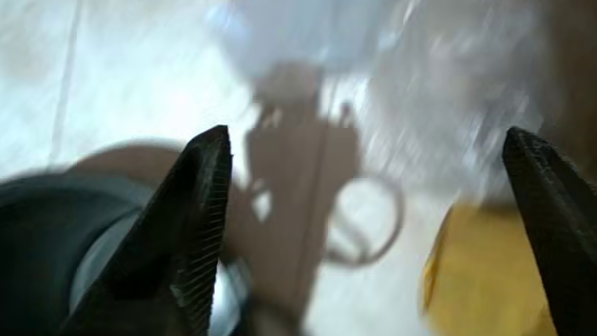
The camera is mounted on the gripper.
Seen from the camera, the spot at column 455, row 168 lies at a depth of 21.4 inches.
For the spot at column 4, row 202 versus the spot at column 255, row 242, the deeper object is the spot at column 255, row 242.
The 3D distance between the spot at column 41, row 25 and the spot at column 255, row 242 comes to 13.6 inches.
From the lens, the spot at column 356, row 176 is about 23.9 inches away.
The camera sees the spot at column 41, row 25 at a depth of 22.8 inches.
